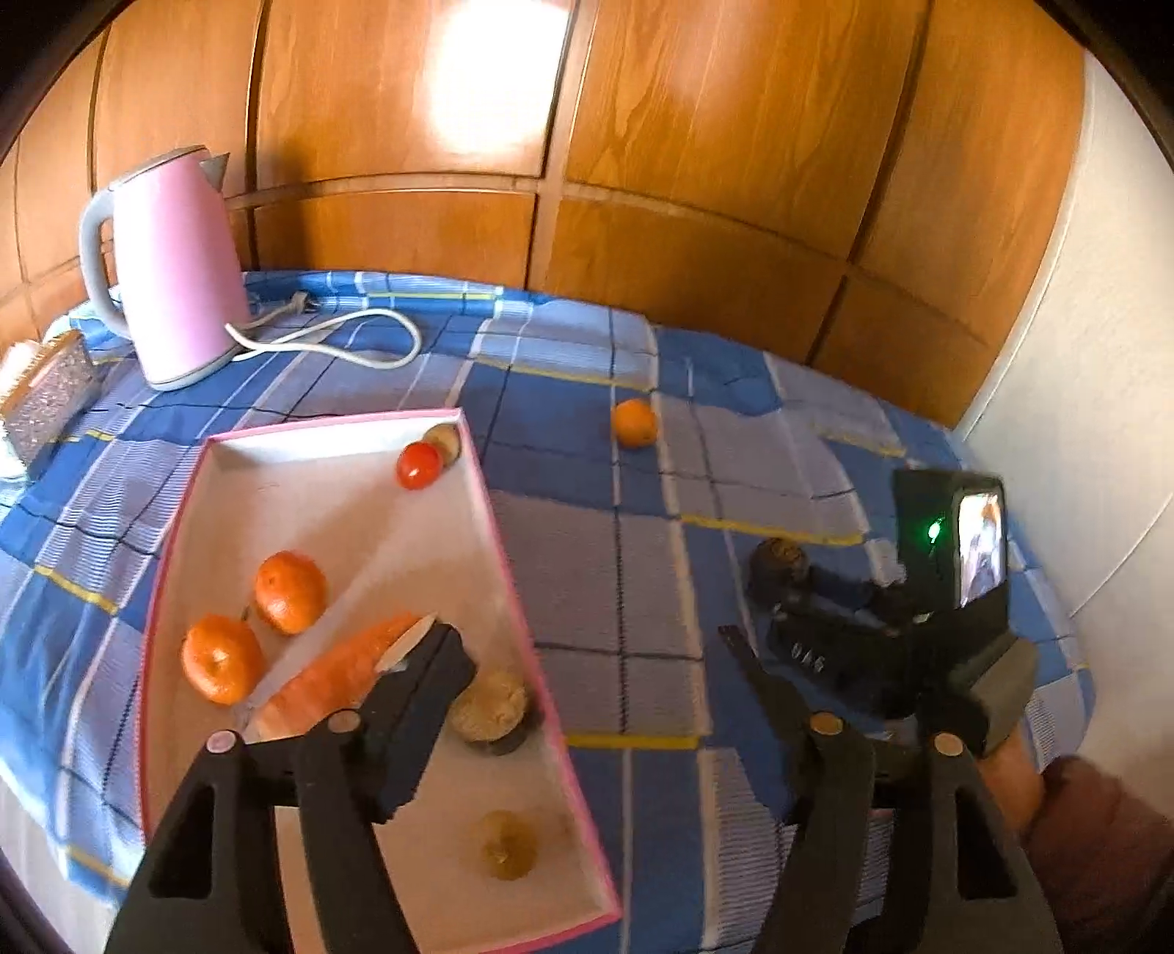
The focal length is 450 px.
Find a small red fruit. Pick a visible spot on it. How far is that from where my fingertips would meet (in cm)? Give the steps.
Where the fingertips would meet: at (582, 629), depth: about 13.1 cm
Small red fruit: at (417, 465), depth: about 26.2 cm
Ahead = object depth - fingertip depth = 26.2 - 13.1 = 13.1 cm
Right of the fingertips: about -10.1 cm
Down from the fingertips: about -6.3 cm
Total distance = sqrt(ahead^2 + right^2 + down^2) = sqrt(13.1^2 + (-10.1)^2 + (-6.3)^2) = 17.7 cm
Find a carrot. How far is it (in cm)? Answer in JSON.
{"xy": [340, 677], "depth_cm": 15.9}
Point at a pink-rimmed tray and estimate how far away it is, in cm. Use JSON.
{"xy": [315, 488], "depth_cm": 25.6}
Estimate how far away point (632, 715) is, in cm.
20.3
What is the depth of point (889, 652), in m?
0.153
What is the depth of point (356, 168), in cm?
35.6
